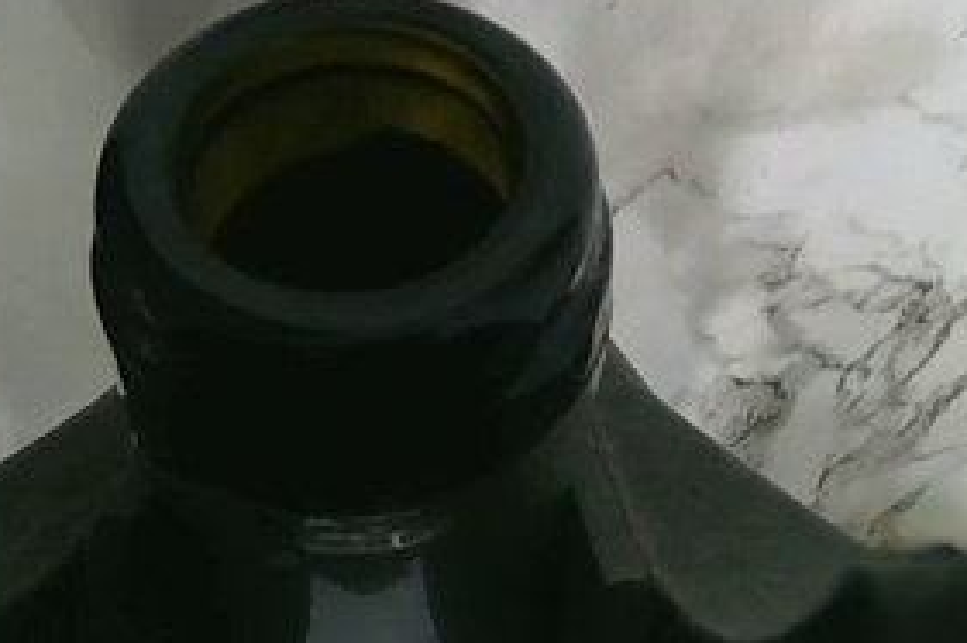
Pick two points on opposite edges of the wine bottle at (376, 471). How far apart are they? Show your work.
Actual span ≈ 2.9 cm
Opposite edges: (146, 471), (576, 471)
Apparent span = 576 - 146 = 430 px
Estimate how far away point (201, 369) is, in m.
0.091
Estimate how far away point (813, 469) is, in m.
0.269
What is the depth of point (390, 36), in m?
0.110
